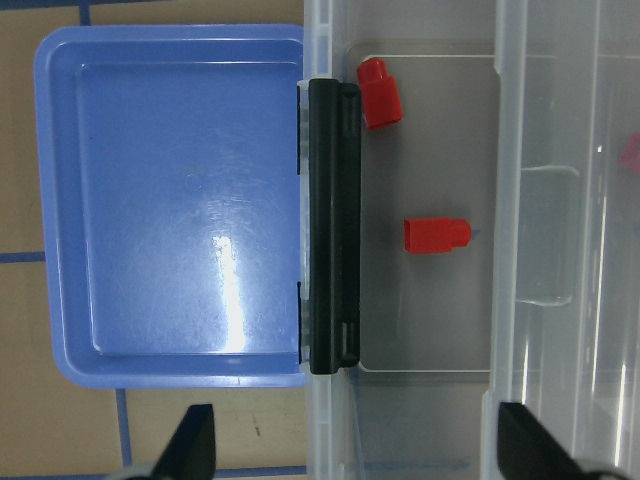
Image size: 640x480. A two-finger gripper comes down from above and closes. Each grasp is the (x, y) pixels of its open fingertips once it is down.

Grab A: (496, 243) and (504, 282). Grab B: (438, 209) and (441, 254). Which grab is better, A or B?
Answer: B

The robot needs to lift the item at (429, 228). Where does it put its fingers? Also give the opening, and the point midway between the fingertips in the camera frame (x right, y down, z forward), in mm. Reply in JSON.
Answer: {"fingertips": [[433, 205], [433, 259]], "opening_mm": 52, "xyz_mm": [105, -7, 443]}

